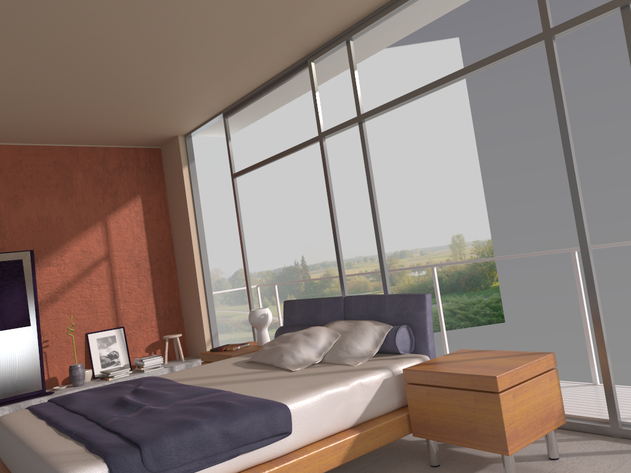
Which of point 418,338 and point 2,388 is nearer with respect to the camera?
point 418,338

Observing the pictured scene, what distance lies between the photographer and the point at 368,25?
4.41 metres

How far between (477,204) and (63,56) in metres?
21.5

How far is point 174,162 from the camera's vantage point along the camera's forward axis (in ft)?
23.7

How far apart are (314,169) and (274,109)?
17.6 m

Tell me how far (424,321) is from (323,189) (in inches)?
811

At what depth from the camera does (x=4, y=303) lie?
577cm

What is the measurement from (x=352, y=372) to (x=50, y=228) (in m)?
4.81

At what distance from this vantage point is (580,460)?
291cm

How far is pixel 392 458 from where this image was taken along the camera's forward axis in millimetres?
3324

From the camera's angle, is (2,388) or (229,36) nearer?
(229,36)

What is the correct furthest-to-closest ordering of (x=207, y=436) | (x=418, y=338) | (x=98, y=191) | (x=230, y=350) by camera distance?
1. (x=98, y=191)
2. (x=230, y=350)
3. (x=418, y=338)
4. (x=207, y=436)

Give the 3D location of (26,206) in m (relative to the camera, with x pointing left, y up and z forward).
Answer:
(3.39, 0.36, 6.41)

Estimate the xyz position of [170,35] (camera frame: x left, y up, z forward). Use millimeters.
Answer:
(1122, 1563, 4244)

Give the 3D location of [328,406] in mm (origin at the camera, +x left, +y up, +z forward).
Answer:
(-67, -908, 2912)

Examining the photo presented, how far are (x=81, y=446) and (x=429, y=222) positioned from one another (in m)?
22.2

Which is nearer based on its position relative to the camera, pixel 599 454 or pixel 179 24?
pixel 599 454

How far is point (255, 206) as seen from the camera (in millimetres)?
24068

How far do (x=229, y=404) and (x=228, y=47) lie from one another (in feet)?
10.2

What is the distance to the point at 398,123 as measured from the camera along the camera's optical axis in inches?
948

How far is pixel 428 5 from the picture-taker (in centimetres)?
437

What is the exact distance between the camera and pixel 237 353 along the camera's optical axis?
482 centimetres

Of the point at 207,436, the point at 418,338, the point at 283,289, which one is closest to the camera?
the point at 207,436
